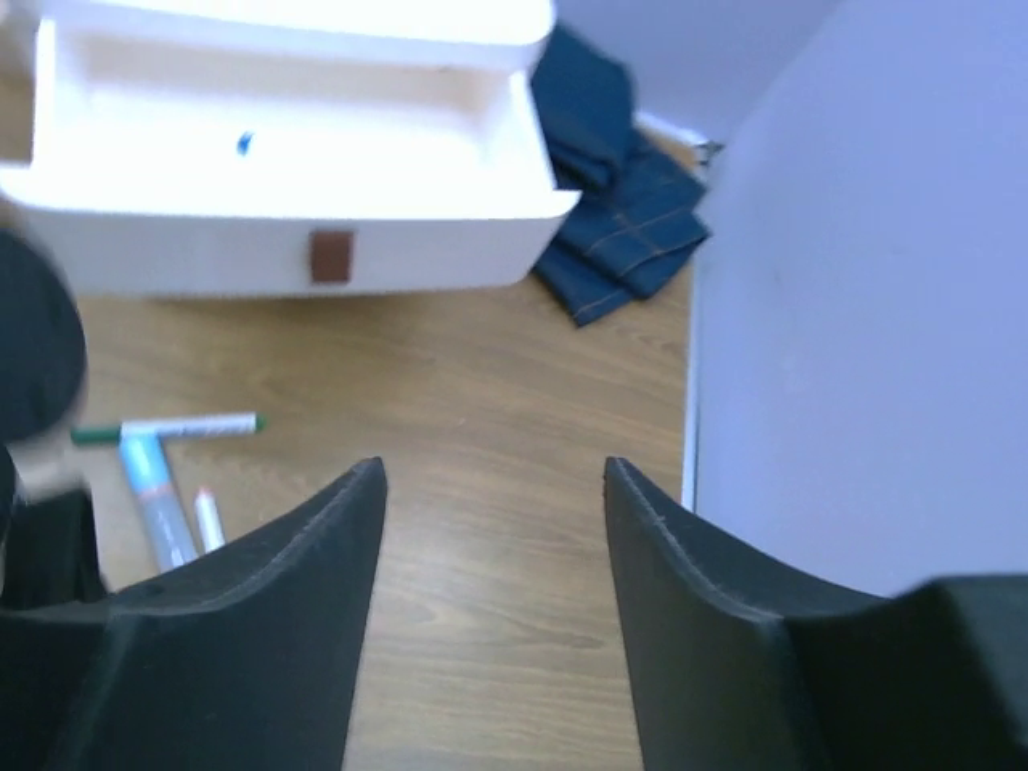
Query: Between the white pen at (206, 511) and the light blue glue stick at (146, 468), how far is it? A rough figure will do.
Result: It comes to 5 centimeters.
